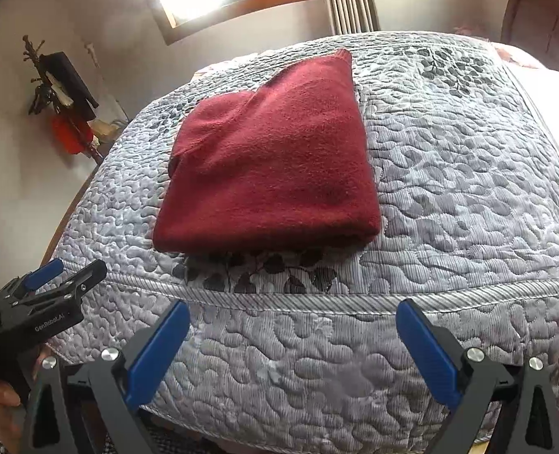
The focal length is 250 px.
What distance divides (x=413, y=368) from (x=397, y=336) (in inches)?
1.14

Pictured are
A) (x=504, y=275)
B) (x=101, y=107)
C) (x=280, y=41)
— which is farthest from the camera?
(x=101, y=107)

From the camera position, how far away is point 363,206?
7.58 inches

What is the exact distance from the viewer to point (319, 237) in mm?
206

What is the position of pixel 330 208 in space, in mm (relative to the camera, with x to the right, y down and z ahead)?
(42, -15, 204)

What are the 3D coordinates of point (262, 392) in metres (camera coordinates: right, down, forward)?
(-0.016, 0.139, 0.181)

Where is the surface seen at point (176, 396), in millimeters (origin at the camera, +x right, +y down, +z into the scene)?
(-107, 170, 199)

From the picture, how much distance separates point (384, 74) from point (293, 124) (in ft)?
0.775

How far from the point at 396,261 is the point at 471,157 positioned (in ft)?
0.576

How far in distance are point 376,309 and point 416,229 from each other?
0.262ft

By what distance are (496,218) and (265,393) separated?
0.269 metres

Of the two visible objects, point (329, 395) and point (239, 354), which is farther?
point (239, 354)

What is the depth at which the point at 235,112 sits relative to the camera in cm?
32.0

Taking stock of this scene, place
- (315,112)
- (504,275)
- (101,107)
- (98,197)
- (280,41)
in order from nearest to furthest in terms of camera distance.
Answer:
(504,275), (315,112), (98,197), (280,41), (101,107)

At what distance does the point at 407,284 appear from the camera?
17.8cm

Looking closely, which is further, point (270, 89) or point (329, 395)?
point (270, 89)

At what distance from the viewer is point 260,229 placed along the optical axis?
0.222 m

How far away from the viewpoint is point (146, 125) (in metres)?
0.544

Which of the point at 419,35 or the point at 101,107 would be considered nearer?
the point at 419,35

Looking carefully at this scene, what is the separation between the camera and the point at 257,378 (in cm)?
18.7

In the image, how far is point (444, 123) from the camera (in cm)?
26.2

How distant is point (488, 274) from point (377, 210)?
0.114m

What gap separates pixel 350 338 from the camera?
17.6 centimetres
